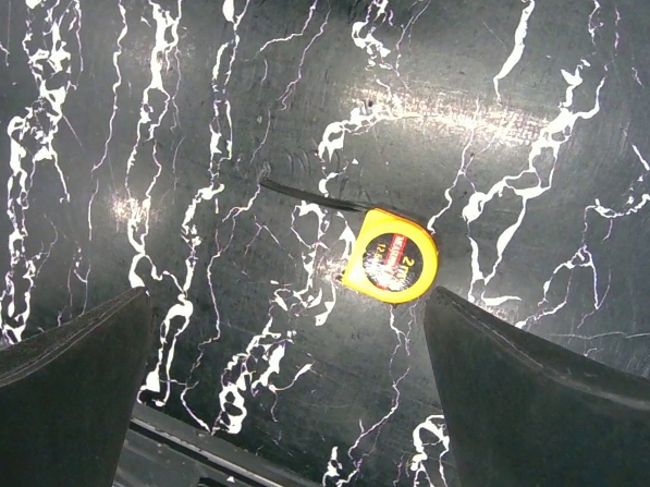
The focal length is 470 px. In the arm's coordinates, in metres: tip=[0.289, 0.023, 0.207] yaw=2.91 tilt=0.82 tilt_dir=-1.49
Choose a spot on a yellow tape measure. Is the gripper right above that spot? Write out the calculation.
Yellow tape measure: pixel (390, 270)
Spot straight below the gripper: (370, 235)
Gap right in the picture ~ 0.014 m
Gap up in the picture ~ -0.023 m
Picture right, in the arm's axes = (cos(yaw), sin(yaw)) = (cos(2.91), sin(2.91)) = (-0.973, 0.230)
Picture up, in the arm's axes = (-sin(yaw), cos(yaw)) = (-0.230, -0.973)
Move = gap right * picture right + gap up * picture up = 0.014 * (-0.973, 0.230) + (-0.023) * (-0.230, -0.973) = (-0.008, 0.026) m
Goal = tip + move = (0.289, 0.023) + (-0.008, 0.026) = (0.281, 0.049) m
Distance to move = sqrt((-0.008)**2 + 0.026**2) = 0.027 m
Lined up (within 0.02 m)? 0.027 >= 0.02, so no
